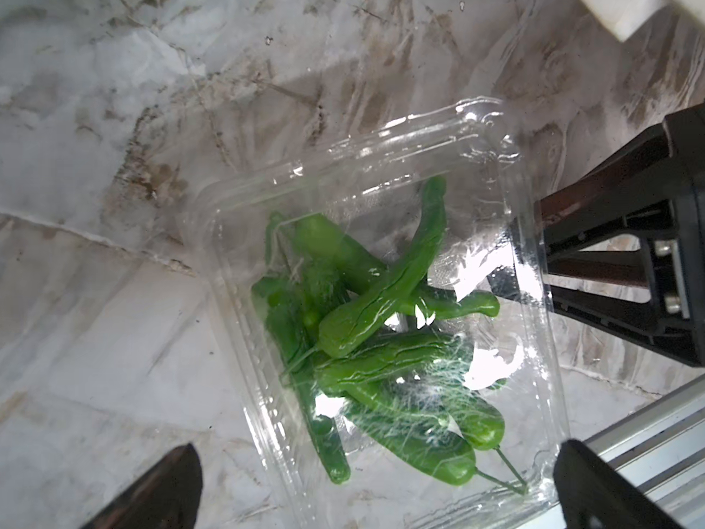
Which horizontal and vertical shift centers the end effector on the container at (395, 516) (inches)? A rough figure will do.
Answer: 0 right; 6 down
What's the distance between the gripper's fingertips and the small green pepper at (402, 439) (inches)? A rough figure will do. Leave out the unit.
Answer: 3
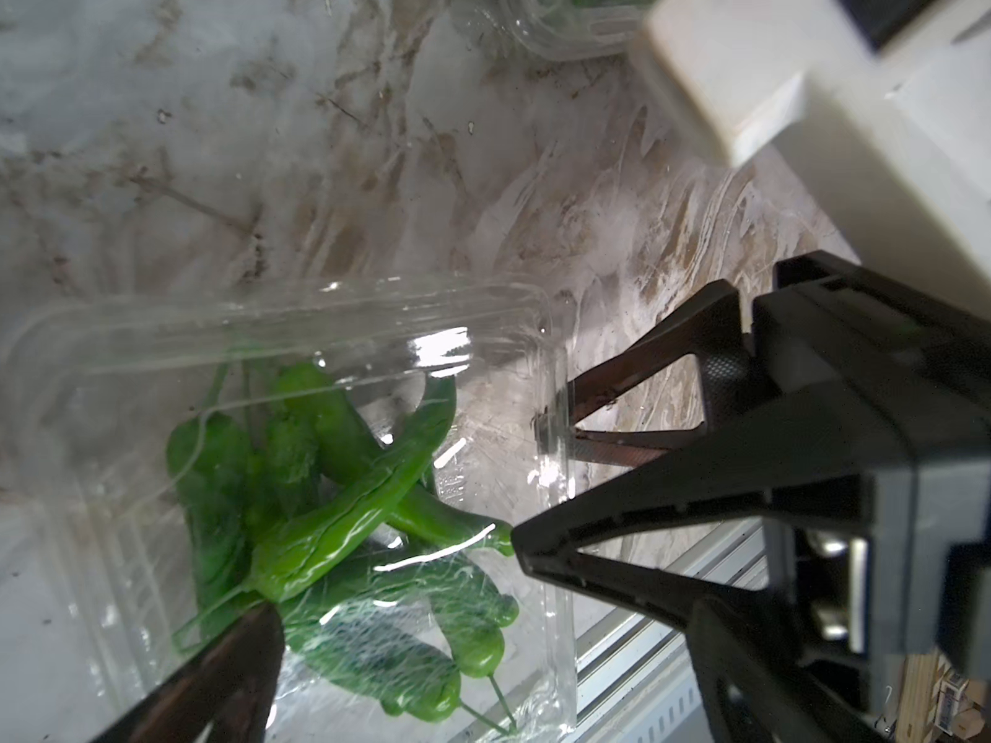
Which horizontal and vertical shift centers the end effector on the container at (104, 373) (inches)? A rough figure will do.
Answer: 5 left; 1 up
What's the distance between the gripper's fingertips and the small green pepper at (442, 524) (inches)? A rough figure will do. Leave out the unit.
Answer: 2
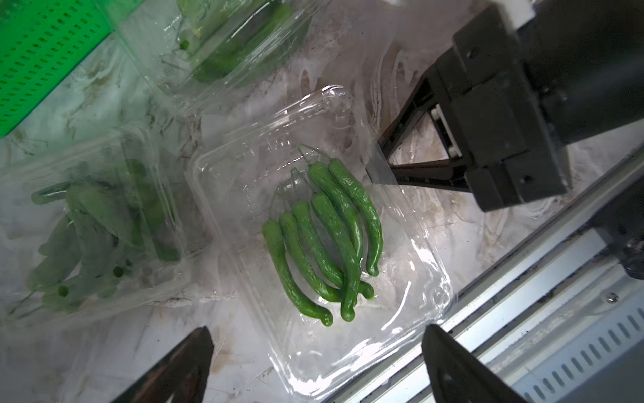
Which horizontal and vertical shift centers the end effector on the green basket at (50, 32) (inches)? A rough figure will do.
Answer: 9 left; 5 up
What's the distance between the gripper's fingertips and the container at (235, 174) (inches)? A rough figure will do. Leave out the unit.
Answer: 7
